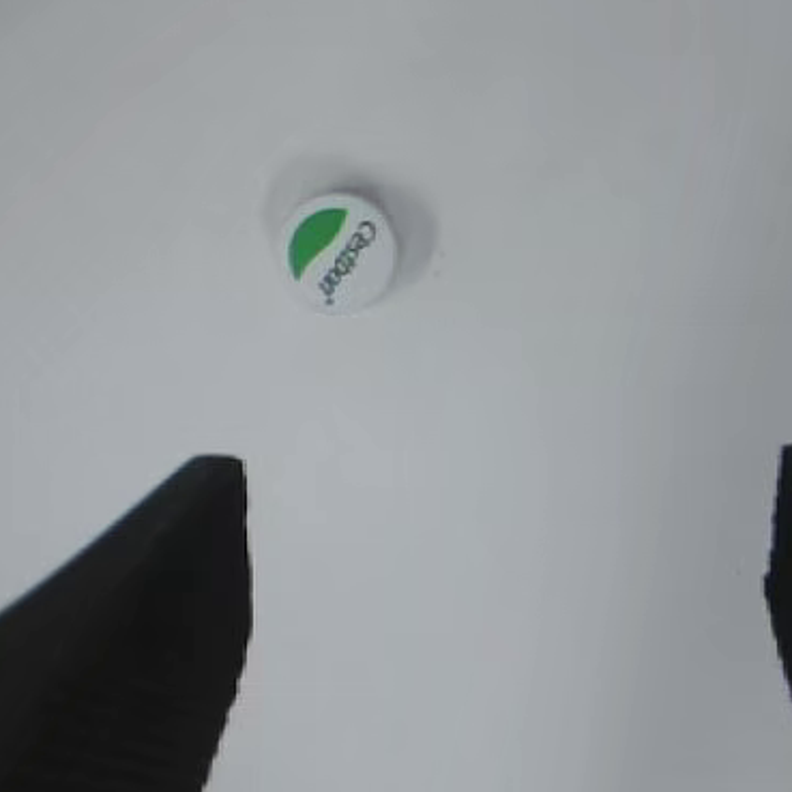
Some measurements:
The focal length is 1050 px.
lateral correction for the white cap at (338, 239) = left
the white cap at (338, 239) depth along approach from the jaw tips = 14.7 centimetres
